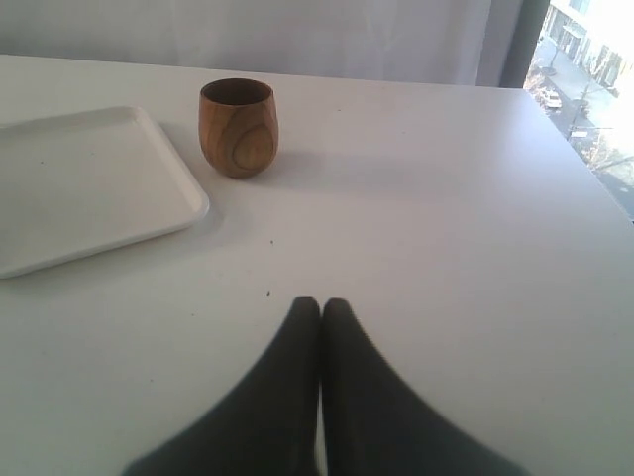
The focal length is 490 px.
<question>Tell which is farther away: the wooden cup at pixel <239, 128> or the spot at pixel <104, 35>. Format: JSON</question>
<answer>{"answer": "spot at pixel <104, 35>"}</answer>
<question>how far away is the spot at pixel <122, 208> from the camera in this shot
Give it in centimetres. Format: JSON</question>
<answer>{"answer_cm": 43.9}</answer>
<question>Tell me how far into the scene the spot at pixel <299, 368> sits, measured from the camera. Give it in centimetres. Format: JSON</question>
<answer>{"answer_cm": 8.4}</answer>
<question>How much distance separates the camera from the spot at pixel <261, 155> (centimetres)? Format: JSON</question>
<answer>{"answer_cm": 48.6}</answer>
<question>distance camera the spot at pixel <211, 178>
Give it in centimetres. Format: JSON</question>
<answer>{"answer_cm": 49.2}</answer>
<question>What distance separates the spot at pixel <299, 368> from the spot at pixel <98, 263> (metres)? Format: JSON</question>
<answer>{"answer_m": 0.339}</answer>
